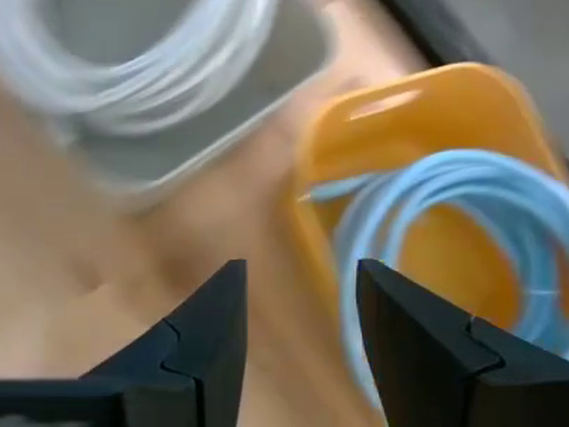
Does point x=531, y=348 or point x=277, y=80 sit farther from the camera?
point x=277, y=80
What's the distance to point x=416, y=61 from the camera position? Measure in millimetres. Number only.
344
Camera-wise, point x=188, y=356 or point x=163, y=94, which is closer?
point x=188, y=356
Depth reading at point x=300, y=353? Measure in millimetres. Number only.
261
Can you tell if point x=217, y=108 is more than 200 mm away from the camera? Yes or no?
Yes.
